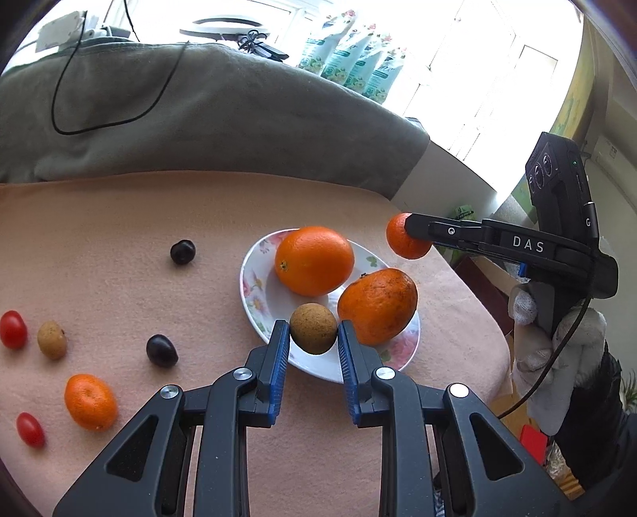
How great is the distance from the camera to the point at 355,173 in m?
0.453

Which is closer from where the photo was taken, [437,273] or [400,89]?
[437,273]

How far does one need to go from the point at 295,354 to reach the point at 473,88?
210.0 cm

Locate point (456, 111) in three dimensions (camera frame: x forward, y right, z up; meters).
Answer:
(1.335, 1.060, 1.140)

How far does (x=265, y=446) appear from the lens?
0.420 feet

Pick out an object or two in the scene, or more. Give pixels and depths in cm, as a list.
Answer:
- peach cloth [120,223]: 20.5 cm
- small round brown fruit [313,328]: 11.6 cm
- white floral plate [250,302]: 17.7 cm

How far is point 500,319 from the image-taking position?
610mm

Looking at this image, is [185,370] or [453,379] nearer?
[185,370]

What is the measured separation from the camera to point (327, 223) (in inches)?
14.10

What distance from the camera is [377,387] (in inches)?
3.00

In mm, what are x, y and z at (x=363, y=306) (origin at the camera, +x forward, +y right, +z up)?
(182, 37, -32)

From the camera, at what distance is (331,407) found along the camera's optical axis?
0.167 meters

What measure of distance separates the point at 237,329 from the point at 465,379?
265 millimetres

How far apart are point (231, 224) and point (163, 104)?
18.0 cm

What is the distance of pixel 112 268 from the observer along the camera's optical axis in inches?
6.70

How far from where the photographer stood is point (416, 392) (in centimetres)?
6.8

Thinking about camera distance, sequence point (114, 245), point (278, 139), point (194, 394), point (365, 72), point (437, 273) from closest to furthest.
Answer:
point (194, 394), point (114, 245), point (278, 139), point (437, 273), point (365, 72)

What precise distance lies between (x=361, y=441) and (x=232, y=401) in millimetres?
141
